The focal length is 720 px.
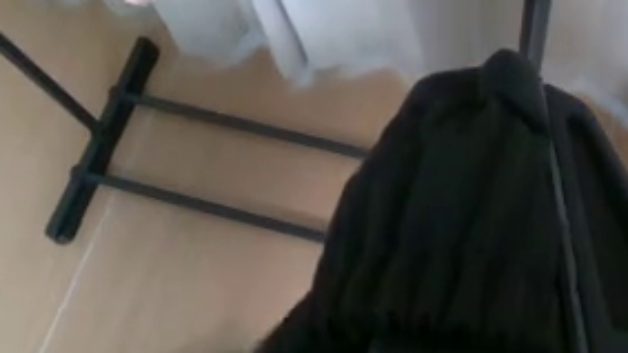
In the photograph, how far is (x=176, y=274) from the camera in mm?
1315

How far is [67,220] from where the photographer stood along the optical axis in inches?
53.81

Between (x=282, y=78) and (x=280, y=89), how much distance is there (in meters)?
0.024

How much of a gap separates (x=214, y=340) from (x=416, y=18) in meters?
0.622

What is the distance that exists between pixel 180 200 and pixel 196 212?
0.108 ft

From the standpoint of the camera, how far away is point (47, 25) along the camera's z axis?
5.125 ft

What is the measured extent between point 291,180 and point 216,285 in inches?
8.61

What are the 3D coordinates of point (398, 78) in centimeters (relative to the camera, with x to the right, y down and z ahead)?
(16.3, -18.6, 136.5)

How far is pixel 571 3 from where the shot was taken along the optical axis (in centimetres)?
99.1

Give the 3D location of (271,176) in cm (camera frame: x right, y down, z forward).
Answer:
(-6.8, -0.1, 134.0)

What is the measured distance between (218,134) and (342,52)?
0.910ft

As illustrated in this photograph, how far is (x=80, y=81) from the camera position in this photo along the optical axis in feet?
4.908

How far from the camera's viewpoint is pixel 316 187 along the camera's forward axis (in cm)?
131.5

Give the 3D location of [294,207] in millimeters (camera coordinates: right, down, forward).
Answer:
(-28, 54, 1310)

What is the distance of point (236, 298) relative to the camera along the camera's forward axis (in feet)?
4.188

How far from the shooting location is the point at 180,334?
127.4cm

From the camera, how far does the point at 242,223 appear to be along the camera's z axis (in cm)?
132.2
